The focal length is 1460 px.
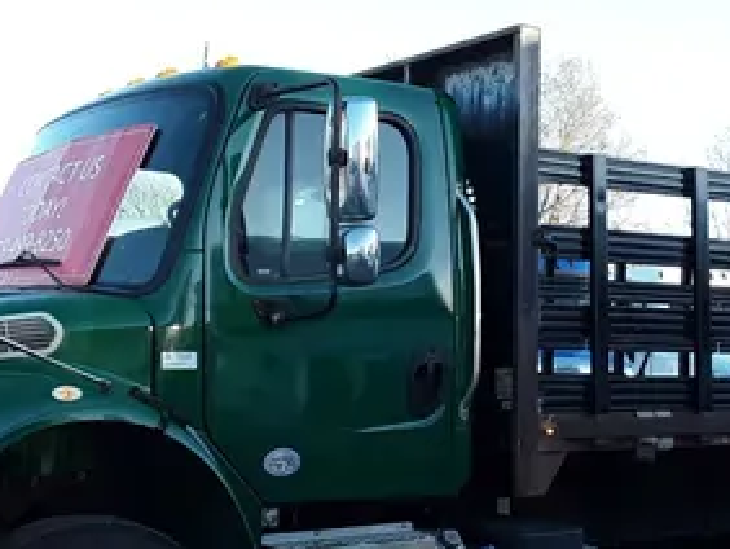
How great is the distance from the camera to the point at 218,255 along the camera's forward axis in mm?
5415

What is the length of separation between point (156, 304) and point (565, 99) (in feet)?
93.2

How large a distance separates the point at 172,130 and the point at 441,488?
1.78 metres

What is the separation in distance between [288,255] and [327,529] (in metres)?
1.11

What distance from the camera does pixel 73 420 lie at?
496 centimetres

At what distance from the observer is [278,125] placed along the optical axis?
5.58m

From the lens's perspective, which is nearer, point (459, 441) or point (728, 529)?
point (459, 441)

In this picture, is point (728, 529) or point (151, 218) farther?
point (728, 529)

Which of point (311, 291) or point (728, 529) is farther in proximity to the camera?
point (728, 529)

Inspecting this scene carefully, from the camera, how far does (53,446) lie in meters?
5.24

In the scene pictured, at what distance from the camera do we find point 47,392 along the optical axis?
497 centimetres

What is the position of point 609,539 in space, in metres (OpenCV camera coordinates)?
(1.15, 1.25, 6.74)

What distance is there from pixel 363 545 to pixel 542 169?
1765 mm

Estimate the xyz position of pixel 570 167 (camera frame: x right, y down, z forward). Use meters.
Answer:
(0.88, -0.46, 6.26)

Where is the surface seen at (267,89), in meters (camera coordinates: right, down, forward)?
(-0.36, -0.70, 5.59)

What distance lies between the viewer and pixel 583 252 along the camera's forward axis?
621cm

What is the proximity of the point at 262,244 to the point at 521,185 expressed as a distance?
1.18 meters

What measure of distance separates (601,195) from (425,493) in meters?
1.51

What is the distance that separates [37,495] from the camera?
5.32m

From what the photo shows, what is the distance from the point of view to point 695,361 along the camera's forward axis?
6.51m

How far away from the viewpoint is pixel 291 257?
553 cm
